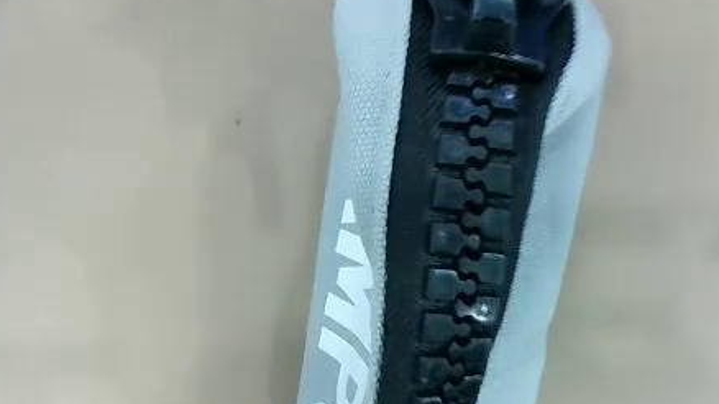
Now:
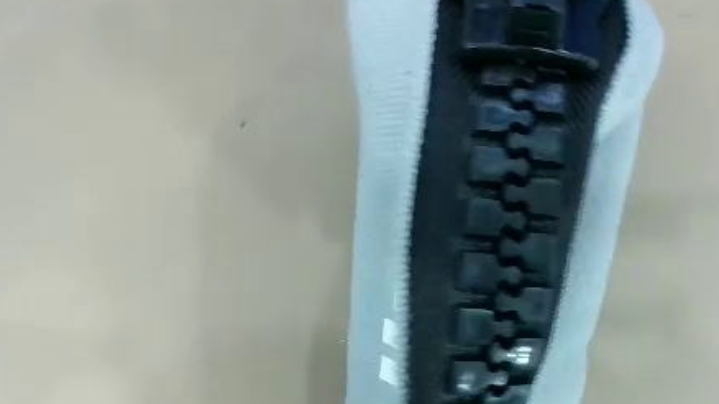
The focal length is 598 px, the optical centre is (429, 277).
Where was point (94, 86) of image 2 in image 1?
[104, 93]
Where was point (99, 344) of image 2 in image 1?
[107, 338]
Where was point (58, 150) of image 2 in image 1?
[70, 154]
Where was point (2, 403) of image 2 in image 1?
[12, 396]
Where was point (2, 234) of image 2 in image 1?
[15, 233]
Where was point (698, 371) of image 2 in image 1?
[679, 365]
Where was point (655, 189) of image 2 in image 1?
[634, 190]
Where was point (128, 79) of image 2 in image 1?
[137, 87]
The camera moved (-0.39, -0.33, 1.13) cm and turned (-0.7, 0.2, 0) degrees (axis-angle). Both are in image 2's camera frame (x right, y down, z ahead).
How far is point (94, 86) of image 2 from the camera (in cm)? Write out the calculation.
In image 1: (104, 93)
Lens distortion: too large to triangulate
Depth by eye ≈ 16.9 cm
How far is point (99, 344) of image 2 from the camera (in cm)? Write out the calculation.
In image 1: (107, 338)
Lens distortion: too large to triangulate
Depth by eye ≈ 19.4 cm
